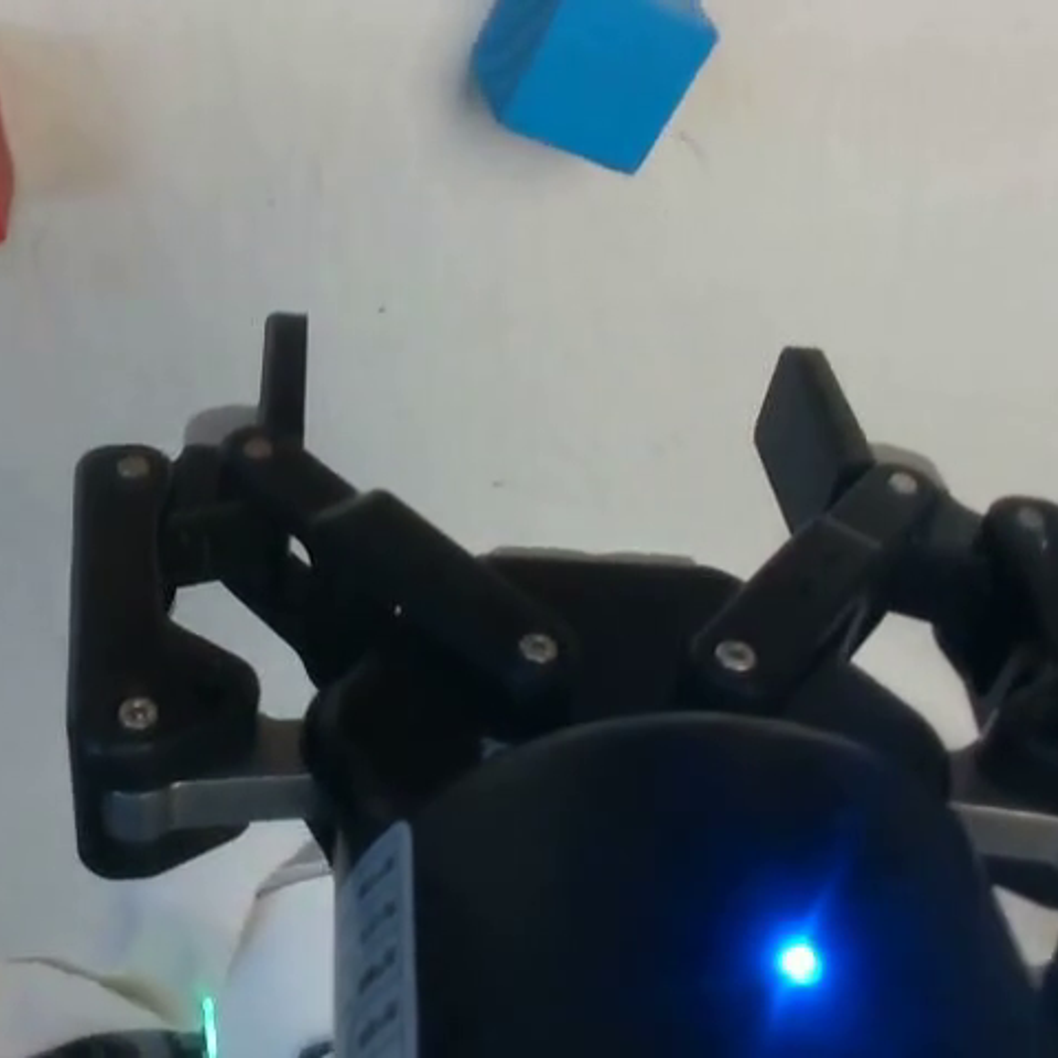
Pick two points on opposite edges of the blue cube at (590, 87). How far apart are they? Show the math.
Physical size ≈ 6.7 cm
Opposite edges: (472, 87), (688, 87)
Apparent size = 688 − 472 = 216 px
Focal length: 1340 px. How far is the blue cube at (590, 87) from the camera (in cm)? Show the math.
Depth = focal length × physical size ÷ apparent size = 1340 × 6.7 ÷ 216 = 41.6 cm
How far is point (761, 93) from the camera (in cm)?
46.3
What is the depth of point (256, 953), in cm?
75.3
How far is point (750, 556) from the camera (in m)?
0.613
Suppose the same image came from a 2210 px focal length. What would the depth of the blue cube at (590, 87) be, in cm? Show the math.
Depth = focal length × physical size ÷ apparent size = 2210 × 6.7 ÷ 216 = 68.6 cm
